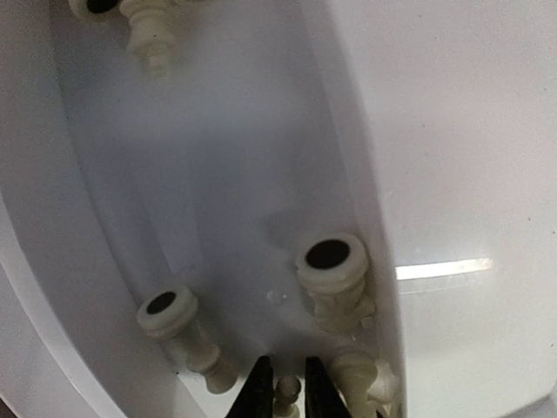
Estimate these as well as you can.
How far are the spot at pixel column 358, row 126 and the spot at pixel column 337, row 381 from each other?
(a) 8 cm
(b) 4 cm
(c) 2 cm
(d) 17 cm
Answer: a
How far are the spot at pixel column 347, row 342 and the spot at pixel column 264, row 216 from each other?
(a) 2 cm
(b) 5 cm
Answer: b
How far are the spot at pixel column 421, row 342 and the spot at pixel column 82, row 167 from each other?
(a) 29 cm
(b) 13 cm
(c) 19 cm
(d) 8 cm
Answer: b
